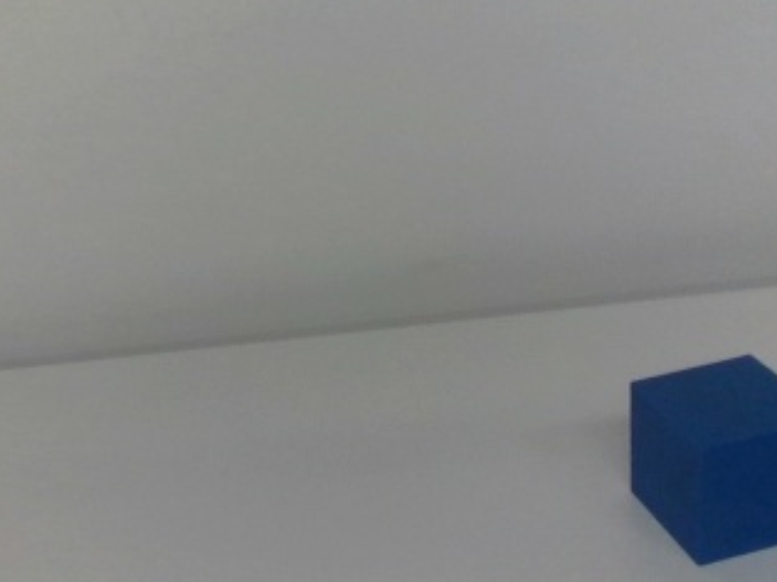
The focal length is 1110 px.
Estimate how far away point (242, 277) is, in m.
0.64
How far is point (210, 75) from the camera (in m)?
0.58
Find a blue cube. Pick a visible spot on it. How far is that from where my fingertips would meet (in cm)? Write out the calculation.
Where the fingertips would meet: pixel (375, 574), depth ~ 11.9 cm
Blue cube: pixel (728, 457), depth ~ 38.6 cm
Ahead = object depth - fingertip depth = 38.6 - 11.9 = 26.7 cm
Right of the fingertips ~ 13.0 cm
Down from the fingertips ~ 2.4 cm
Straight-line distance = sqrt(ahead**2 + right**2 + down**2) = sqrt(26.7**2 + 13.0**2 + 2.4**2) = 29.8 cm
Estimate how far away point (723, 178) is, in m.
0.63
